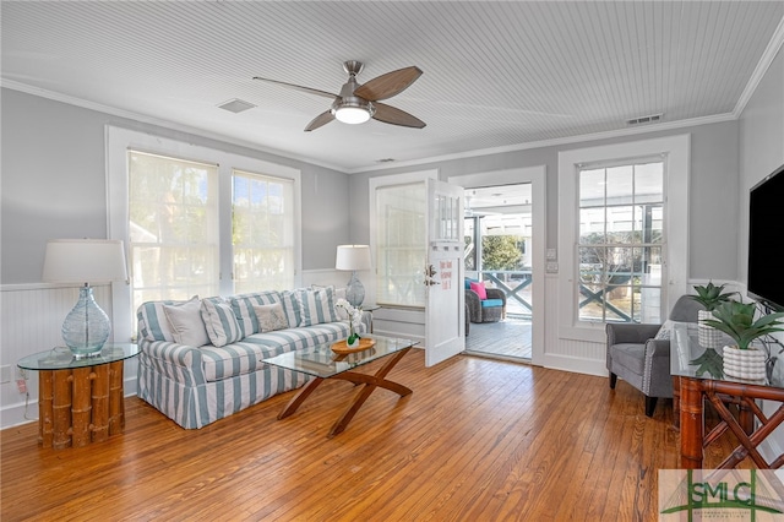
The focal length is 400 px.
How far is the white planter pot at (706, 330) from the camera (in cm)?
236.5
